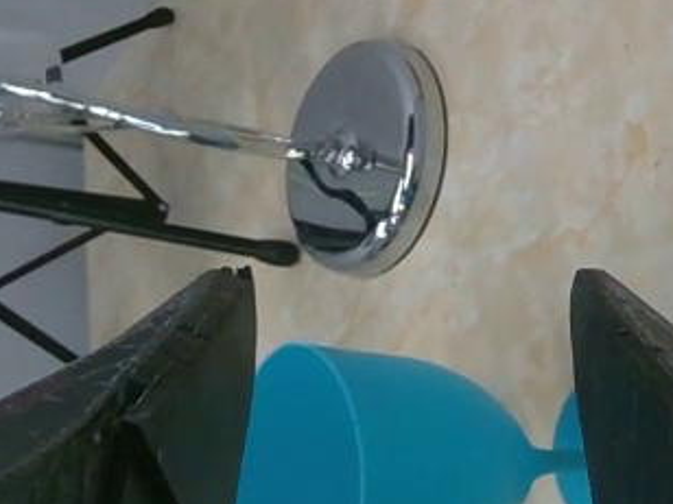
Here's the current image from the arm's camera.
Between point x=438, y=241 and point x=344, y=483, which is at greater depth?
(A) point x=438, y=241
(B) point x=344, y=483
(A)
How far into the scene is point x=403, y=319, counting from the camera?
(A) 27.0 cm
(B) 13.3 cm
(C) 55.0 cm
(C)
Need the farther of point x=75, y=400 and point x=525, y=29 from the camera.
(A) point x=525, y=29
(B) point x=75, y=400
(A)
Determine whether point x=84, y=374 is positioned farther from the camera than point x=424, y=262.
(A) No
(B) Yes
(A)
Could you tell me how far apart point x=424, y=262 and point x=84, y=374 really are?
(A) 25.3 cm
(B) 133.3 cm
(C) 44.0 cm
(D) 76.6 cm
(C)
